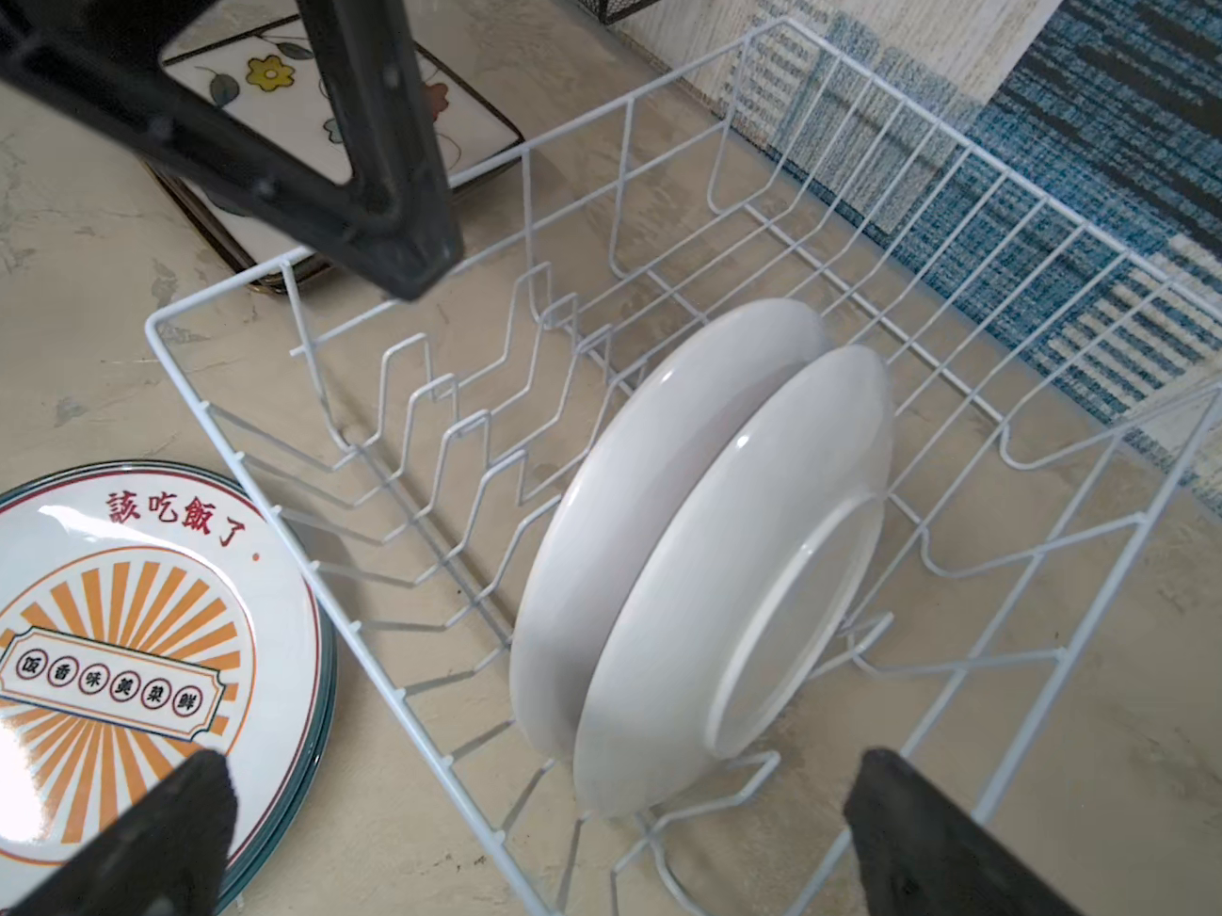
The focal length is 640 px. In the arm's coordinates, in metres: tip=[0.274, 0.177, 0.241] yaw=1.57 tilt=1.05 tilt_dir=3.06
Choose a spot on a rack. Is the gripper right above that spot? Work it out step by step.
Rack: pixel (406, 442)
Spot straight below the gripper: (469, 848)
Gap right in the image ≈ -0.047 m
Gap up in the image ≈ 0.190 m
Image right, in the arm's axes = (cos(yaw), sin(yaw)) = (cos(1.57), sin(1.57)) = (0.001, 1.000)
Image up, in the arm's axes = (-sin(yaw), cos(yaw)) = (-1.000, 0.001)
Move = gap right × image right + gap up × image up = -0.047 × (0.001, 1.000) + 0.190 × (-1.000, 0.001) = (-0.190, -0.047) m
Goal = tip + move = (0.274, 0.177) + (-0.190, -0.047) = (0.084, 0.130) m
Length of the move = √((-0.190)² + (-0.047)²) = 0.196 m
Lined up (within 0.02 m)? 0.196 ≥ 0.02, so no
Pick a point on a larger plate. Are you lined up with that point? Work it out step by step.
Larger plate: pixel (98, 631)
Spot straight below the gripper: (469, 848)
Gap right in the image ≈ -0.178 m
Gap up in the image ≈ 0.083 m
Image right, in the arm's axes = (cos(yaw), sin(yaw)) = (cos(1.57), sin(1.57)) = (0.001, 1.000)
Image up, in the arm's axes = (-sin(yaw), cos(yaw)) = (-1.000, 0.001)
Move = gap right × image right + gap up × image up = -0.178 × (0.001, 1.000) + 0.083 × (-1.000, 0.001) = (-0.083, -0.178) m
Goal = tip + move = (0.274, 0.177) + (-0.083, -0.178) = (0.191, -0.001) m
Length of the move = √((-0.083)² + (-0.178)²) = 0.196 m
Lined up (within 0.02 m)? 0.196 ≥ 0.02, so no
